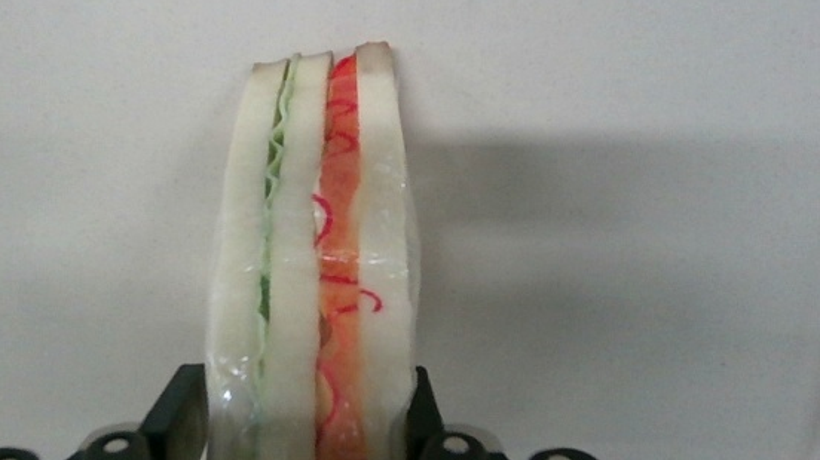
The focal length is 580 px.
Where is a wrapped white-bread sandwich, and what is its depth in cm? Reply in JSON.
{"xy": [311, 287], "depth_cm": 13.5}
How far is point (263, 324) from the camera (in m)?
0.13
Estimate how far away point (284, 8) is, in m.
0.19
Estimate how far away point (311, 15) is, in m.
0.19
